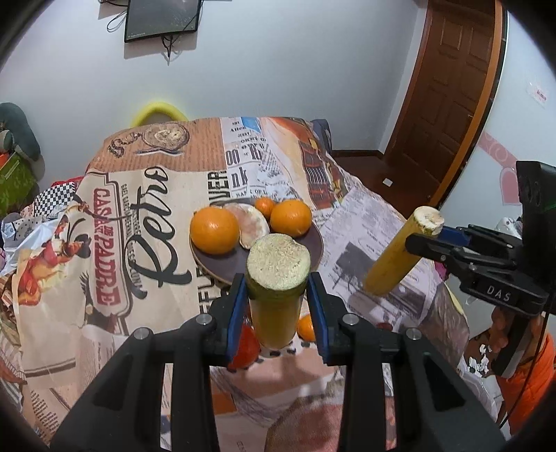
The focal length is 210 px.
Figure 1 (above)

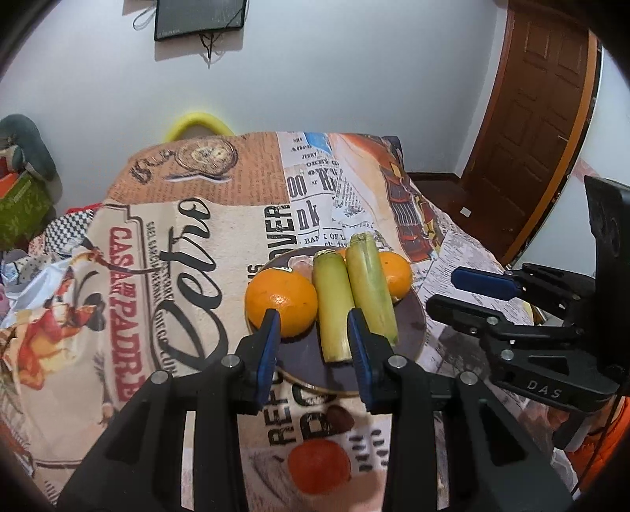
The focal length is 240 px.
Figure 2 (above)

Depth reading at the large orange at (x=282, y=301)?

19.7 centimeters.

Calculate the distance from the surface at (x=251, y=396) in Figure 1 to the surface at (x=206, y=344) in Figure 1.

16.1 centimeters.

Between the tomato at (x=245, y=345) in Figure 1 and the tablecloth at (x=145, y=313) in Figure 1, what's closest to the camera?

The tomato.

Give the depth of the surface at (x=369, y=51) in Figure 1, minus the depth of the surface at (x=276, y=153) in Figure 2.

70.7 centimeters.

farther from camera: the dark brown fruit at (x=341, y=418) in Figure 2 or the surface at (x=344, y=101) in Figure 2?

The surface at (x=344, y=101) in Figure 2.

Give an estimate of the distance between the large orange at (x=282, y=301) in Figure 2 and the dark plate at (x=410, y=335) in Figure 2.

14.1 centimeters.

